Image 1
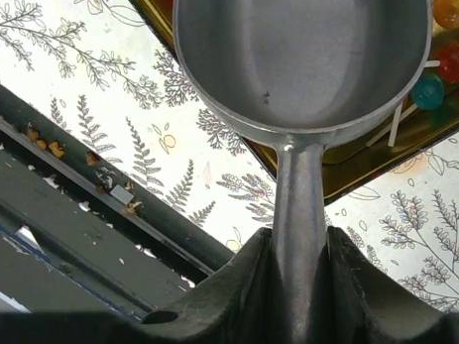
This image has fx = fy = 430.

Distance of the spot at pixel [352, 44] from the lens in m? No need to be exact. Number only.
0.15

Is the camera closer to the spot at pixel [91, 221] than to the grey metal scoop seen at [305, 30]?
no

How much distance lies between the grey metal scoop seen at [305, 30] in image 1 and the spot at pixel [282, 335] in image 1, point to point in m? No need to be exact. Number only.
0.10

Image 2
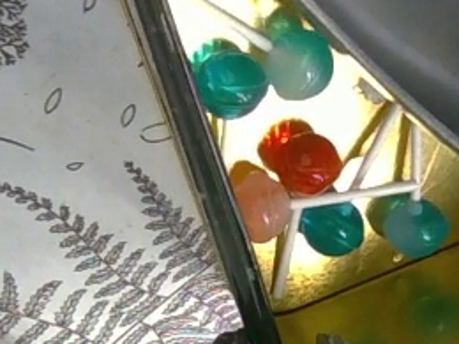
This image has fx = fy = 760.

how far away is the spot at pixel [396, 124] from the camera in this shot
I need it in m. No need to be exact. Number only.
0.17

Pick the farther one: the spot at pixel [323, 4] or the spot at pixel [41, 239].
spot at pixel [41, 239]

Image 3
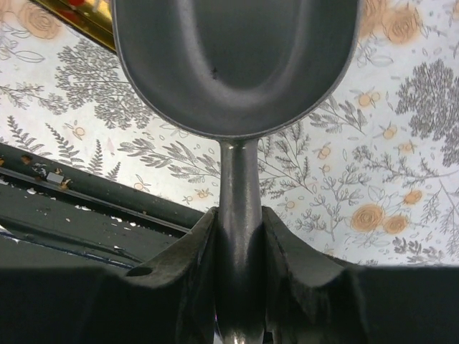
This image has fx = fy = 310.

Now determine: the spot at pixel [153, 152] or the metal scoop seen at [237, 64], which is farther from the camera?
spot at pixel [153, 152]

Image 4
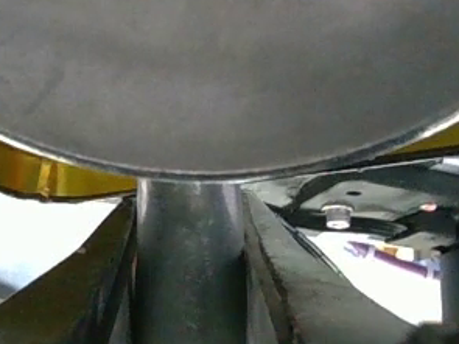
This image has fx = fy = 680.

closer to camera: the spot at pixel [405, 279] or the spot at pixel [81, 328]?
spot at pixel [81, 328]

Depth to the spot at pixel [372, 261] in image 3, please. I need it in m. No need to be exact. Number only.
0.39

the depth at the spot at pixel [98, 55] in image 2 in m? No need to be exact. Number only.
0.16

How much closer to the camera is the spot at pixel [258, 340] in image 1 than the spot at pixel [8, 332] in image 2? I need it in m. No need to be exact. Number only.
0.08

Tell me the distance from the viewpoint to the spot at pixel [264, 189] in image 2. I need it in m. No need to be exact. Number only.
0.16

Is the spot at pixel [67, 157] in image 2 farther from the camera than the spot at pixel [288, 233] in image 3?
yes

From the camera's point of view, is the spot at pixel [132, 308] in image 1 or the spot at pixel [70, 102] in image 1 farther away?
spot at pixel [132, 308] in image 1

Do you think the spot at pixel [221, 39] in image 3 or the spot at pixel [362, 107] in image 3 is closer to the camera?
spot at pixel [221, 39] in image 3

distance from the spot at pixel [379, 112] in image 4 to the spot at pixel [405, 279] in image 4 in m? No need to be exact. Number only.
0.37

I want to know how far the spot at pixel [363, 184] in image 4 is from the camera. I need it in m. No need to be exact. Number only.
0.27

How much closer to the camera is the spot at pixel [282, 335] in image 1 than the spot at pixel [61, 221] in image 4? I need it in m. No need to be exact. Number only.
0.28

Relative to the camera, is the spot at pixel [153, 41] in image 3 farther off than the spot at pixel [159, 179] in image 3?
no

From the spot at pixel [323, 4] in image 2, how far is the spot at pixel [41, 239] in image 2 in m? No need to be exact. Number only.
0.08

